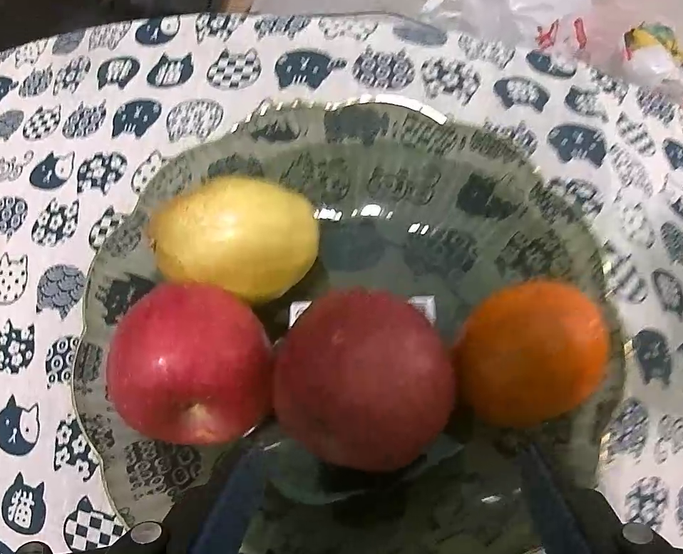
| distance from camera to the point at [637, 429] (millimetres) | 178 |
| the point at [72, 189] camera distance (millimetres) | 264 |
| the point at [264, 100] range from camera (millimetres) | 282 |
